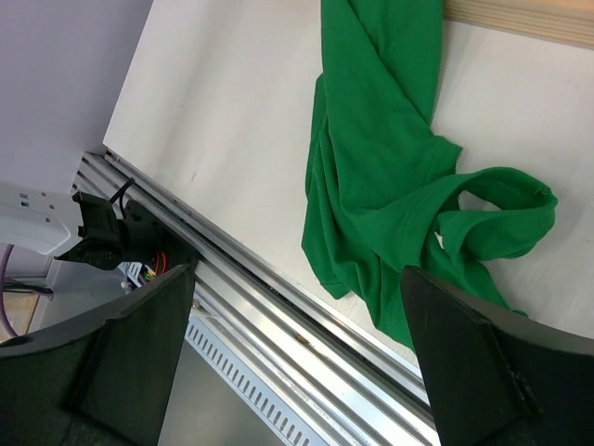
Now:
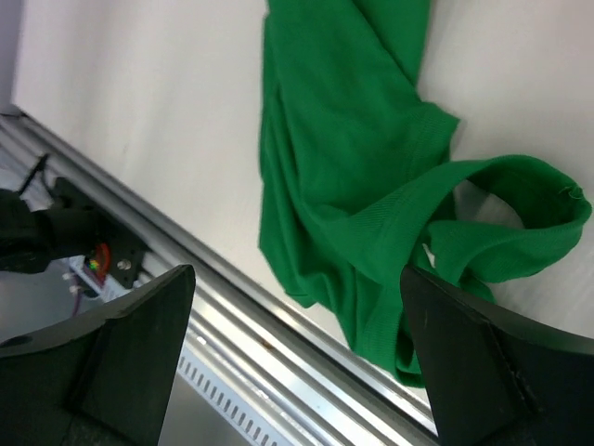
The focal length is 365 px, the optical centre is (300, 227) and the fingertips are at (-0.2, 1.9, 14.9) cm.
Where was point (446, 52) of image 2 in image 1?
[452, 102]
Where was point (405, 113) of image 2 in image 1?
[421, 143]
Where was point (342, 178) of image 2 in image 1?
[372, 189]
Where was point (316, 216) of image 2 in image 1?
[351, 215]
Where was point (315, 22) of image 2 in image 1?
[357, 78]
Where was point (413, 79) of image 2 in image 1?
[428, 119]
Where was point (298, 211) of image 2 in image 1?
[336, 216]
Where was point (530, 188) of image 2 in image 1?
[515, 193]
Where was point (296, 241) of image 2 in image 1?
[334, 237]
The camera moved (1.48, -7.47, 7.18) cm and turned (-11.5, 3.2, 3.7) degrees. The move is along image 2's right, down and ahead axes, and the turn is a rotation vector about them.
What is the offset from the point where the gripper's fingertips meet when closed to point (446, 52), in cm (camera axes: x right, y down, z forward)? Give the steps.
In image 1: (452, 102)
Lens distortion: small
Without the rotation = (452, 102) rotated by (11.5, -3.2, -3.7) degrees = (431, 7)
Shift in y = 7 - 52 = -45 px
Pixels from centre = 7 - 227 = -220 px
Depth = (focal length × move down - pixels from centre × move ahead) / shift = (365 × (-7.47) - (-220) × 7.18) / (-45) = (-2726.55 - (-1579.6)) / (-45) = -1146.95 / (-45) = 25.5 cm
Right of the camera ≈ 10.4 cm
Down from the camera ≈ -12.4 cm
Offset = (right, down, depth) - fingertips = (10.4, -12.4, 25.5) - (-0.2, 1.9, 14.9) = (10.6, -14.3, 10.6) cm
Between the fingers? no
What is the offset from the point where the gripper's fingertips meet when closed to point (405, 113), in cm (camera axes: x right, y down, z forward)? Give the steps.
In image 1: (421, 143)
Lens distortion: small
Without the rotation = (421, 143) rotated by (11.5, -3.2, -3.7) degrees = (398, 56)
Shift in y = 56 - 113 = -57 px
Pixels from centre = 56 - 227 = -171 px
Depth = (focal length × move down - pixels from centre × move ahead) / shift = (365 × (-7.47) - (-171) × 7.18) / (-57) = (-2726.55 - (-1227.78)) / (-57) = -1498.77 / (-57) = 26.3 cm
Right of the camera = (x - centre x) × depth / focal length = (405 - 300) × 26.3 / 365 = 7.6 cm
Down from the camera = (y - centre y) × depth / focal length = (113 - 227) × 26.3 / 365 = -8.2 cm
Offset = (right, down, depth) - fingertips = (7.6, -8.2, 26.3) - (-0.2, 1.9, 14.9) = (7.8, -10.1, 11.4) cm
Between the fingers? no
